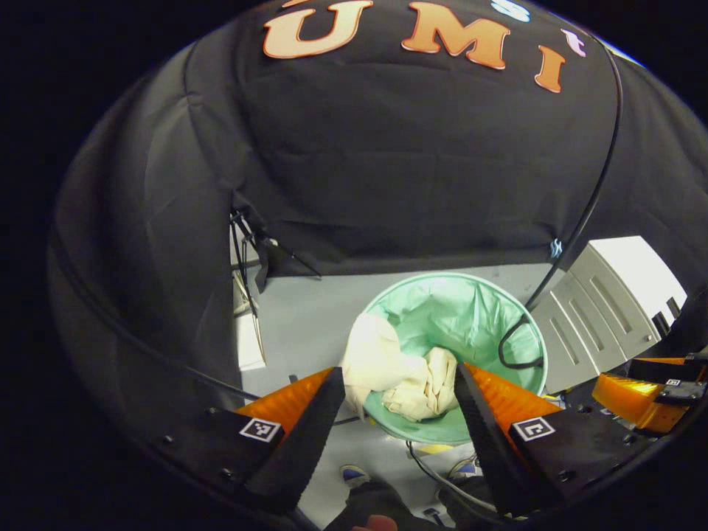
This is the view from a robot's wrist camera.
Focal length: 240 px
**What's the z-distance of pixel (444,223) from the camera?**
approx. 84.1cm

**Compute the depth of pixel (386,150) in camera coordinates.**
approx. 64.6cm

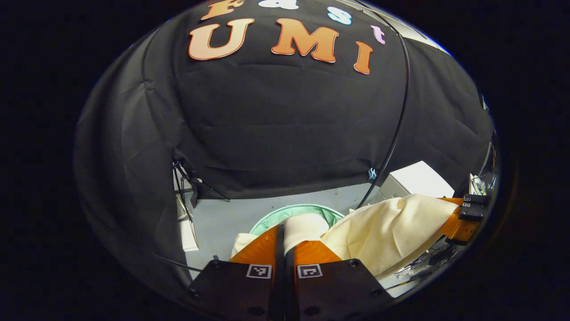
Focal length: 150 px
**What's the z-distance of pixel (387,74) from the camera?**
approx. 49.9cm

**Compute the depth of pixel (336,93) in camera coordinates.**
approx. 60.5cm

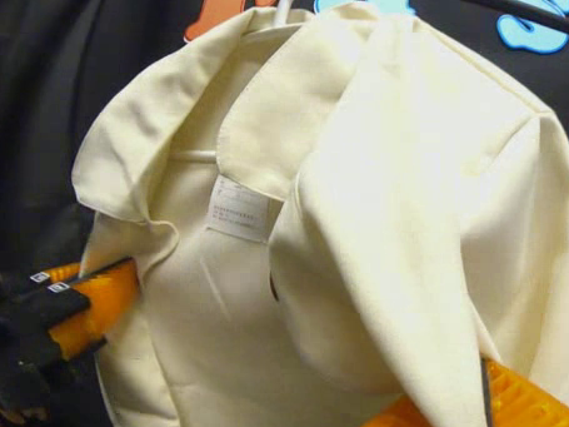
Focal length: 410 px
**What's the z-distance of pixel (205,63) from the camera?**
approx. 23.1cm

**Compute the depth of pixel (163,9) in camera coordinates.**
approx. 89.0cm

